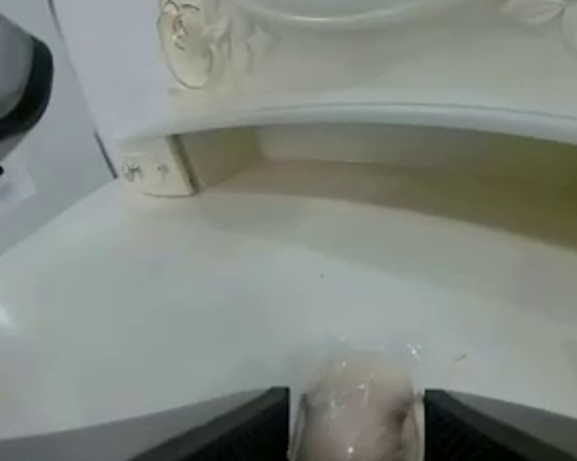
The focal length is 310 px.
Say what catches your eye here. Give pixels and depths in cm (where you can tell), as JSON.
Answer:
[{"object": "clear plastic wrap", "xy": [350, 443]}, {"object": "raised shelf", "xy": [510, 149], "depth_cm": 21.0}]

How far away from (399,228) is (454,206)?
50 millimetres

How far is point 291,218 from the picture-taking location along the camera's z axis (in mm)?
265

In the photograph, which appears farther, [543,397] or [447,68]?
[447,68]

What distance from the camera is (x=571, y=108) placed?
98mm

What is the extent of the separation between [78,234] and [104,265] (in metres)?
0.138

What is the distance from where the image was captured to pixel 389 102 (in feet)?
0.532

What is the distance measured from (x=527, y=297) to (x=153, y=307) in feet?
0.794

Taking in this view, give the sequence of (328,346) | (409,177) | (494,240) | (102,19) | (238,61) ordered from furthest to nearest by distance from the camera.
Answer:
(102,19) > (238,61) > (409,177) > (494,240) > (328,346)

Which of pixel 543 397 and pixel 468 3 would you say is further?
pixel 468 3

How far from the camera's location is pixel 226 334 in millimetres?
177

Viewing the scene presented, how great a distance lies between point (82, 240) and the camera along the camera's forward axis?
367 millimetres

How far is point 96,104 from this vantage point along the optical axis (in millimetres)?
809

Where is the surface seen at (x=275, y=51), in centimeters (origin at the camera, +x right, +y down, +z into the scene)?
(-2.0, -19.5, 31.6)

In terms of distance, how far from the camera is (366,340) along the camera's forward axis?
14.7 cm

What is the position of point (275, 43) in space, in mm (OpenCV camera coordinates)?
(-20, -201, 309)

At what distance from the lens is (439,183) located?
0.243m

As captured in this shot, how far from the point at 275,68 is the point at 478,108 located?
0.258 metres
